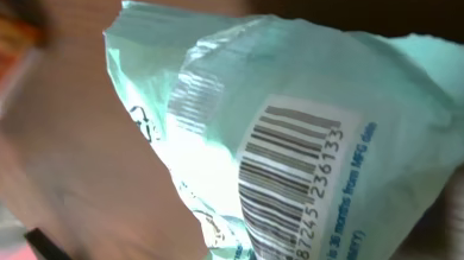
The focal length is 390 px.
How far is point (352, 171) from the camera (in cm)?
6.1
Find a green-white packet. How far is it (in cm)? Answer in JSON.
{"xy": [312, 122], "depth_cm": 6.5}
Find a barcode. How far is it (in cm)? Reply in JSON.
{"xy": [281, 162], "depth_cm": 6.5}
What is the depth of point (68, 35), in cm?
19.1
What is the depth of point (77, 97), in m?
0.221
